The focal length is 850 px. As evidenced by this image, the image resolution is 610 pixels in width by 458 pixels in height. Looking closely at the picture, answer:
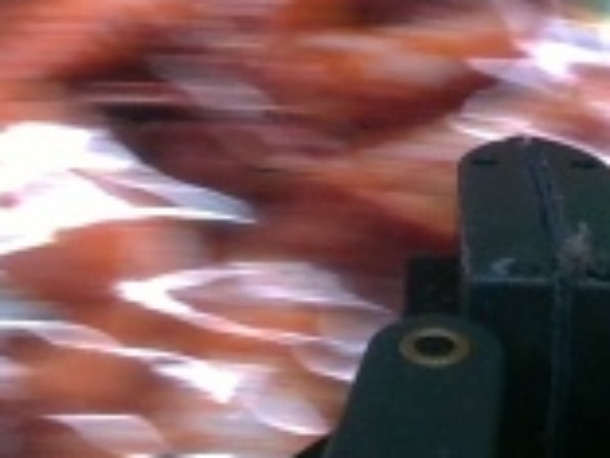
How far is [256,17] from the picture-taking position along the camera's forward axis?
4.97 inches

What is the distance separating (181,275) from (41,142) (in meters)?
0.027

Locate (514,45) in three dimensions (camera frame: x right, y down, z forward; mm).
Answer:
(32, -28, 126)

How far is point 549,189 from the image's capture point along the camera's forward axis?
8.7 cm

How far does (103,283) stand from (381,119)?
4.4 cm

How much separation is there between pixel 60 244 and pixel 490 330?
0.068 m

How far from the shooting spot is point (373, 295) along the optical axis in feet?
0.326

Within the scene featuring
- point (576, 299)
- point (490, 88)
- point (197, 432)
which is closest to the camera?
point (576, 299)

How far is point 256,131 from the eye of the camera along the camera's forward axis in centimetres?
12.5

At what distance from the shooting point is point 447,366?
70 millimetres

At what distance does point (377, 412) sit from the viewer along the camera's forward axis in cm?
6.5

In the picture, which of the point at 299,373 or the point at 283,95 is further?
the point at 283,95

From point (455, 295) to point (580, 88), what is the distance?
0.180 ft

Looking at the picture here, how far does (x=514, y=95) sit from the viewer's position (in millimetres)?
121

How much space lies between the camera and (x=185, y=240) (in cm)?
12.3

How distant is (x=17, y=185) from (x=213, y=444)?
0.050 meters

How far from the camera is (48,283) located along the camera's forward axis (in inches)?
4.78

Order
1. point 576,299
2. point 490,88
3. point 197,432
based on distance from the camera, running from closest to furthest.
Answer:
point 576,299 < point 197,432 < point 490,88

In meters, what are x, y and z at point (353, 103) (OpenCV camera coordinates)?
(0.007, -0.018, 0.124)

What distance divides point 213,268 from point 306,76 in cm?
3.1

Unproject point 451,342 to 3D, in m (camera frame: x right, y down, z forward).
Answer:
(0.013, 0.010, 0.073)

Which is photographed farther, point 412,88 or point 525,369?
point 412,88
